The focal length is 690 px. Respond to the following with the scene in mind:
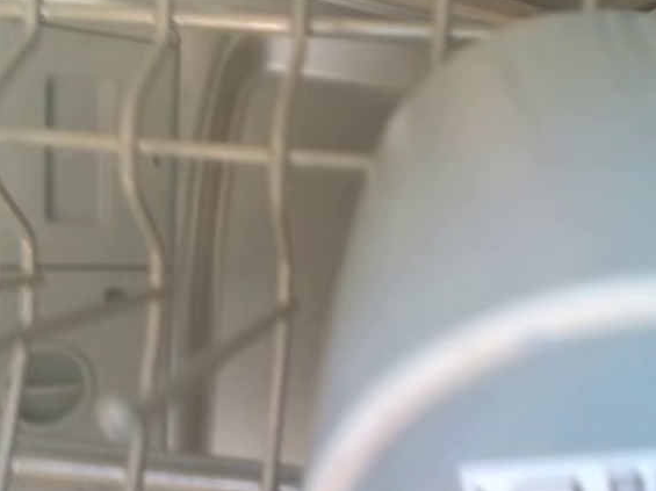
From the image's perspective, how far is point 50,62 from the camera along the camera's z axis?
0.969 ft

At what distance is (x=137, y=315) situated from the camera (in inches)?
12.26

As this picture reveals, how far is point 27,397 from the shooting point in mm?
298

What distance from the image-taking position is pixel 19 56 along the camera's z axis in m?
0.292

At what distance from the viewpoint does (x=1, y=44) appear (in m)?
0.291

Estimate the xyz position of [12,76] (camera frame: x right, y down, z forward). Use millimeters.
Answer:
(-129, -69, 292)

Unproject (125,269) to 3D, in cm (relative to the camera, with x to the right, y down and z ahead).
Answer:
(-8.9, 1.1, 30.8)

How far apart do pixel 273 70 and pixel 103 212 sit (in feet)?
0.378

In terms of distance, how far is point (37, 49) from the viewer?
29.4cm

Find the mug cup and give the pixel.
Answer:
(518, 324)

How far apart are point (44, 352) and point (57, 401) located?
0.86 inches

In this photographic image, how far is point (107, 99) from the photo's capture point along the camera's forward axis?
0.991 feet

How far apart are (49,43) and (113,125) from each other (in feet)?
0.133

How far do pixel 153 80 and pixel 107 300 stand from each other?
0.323 ft

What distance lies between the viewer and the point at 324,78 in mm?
361
